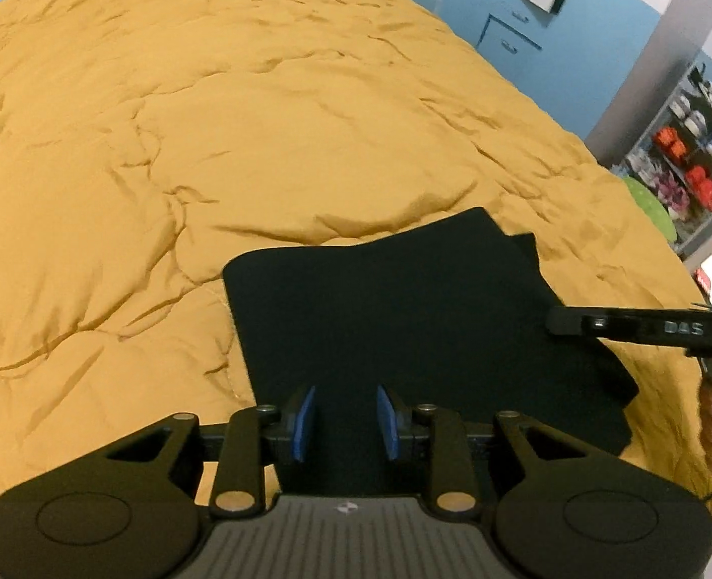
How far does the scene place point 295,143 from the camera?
1.218 feet

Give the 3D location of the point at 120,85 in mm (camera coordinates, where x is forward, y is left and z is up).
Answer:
(408, 338, 299)

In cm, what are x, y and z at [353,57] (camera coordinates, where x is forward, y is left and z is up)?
(53.0, 0.0, 37.8)

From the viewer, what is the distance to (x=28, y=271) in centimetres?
24.1

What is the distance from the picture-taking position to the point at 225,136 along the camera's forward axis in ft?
1.195

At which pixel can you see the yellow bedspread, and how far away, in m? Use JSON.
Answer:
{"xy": [193, 142], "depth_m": 0.354}

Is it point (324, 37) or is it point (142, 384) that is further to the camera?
point (324, 37)

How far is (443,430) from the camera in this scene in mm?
91

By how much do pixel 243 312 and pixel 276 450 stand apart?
152mm

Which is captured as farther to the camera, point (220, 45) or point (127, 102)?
point (220, 45)

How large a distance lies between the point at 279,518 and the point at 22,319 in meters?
0.305

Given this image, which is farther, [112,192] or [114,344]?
[112,192]

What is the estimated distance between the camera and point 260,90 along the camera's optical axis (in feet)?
1.392

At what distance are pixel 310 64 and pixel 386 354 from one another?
460mm

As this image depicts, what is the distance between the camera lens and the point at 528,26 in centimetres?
125.5

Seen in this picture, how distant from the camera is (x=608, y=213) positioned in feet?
1.323

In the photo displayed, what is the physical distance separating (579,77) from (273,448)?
164.0 cm

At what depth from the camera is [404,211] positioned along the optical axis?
1.067ft
